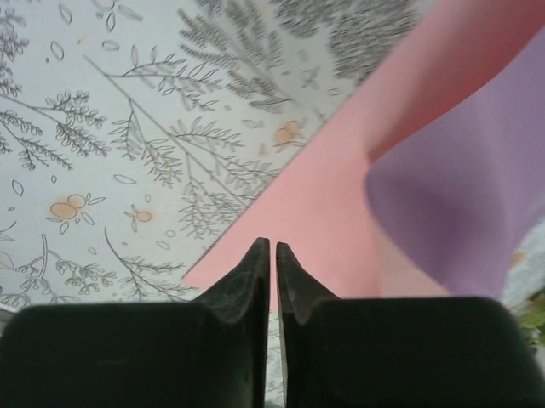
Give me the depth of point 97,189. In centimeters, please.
18.3 centimetres

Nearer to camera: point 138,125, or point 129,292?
point 138,125

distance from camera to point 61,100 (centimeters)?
15.0 centimetres

